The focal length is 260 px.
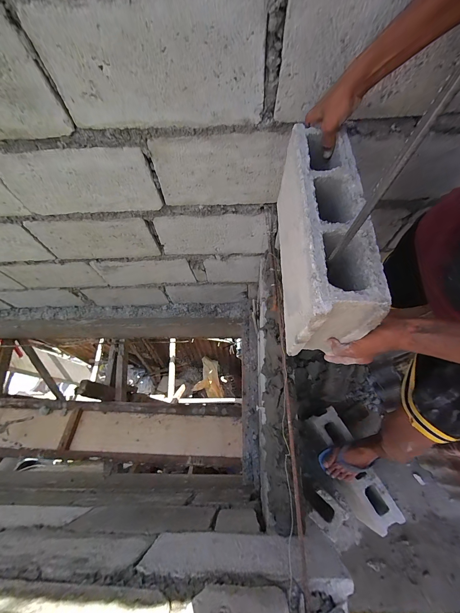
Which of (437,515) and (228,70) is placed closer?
(228,70)

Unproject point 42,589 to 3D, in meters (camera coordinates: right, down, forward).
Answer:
(-0.310, 0.469, 0.428)

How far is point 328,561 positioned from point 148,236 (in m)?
0.940

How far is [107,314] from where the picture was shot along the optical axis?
138.9 cm

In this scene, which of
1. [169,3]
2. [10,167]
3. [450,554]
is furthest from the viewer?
[450,554]

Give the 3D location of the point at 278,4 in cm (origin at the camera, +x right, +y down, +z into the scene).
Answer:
(7.3, -45.7, 39.1)

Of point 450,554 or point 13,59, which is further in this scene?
point 450,554

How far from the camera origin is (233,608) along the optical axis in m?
0.381

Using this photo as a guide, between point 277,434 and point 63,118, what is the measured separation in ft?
2.923

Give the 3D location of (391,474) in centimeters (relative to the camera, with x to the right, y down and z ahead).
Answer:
(67.4, 70.0, 107.8)

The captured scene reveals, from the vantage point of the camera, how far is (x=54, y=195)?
28.42 inches

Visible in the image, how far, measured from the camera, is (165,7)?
390 mm

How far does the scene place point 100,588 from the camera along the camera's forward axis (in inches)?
16.89

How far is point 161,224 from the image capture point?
825mm

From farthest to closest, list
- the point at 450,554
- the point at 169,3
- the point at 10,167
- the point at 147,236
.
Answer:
the point at 450,554 > the point at 147,236 > the point at 10,167 > the point at 169,3

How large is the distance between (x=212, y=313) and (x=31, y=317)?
3.321ft

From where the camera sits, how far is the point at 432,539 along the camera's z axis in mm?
975

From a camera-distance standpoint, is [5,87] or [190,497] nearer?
[5,87]

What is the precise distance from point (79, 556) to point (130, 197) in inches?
33.16

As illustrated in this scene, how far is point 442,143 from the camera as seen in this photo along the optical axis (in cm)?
60.2

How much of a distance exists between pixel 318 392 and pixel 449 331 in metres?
0.857

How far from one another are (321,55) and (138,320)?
128.3 centimetres

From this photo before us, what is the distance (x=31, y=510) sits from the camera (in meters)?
0.824
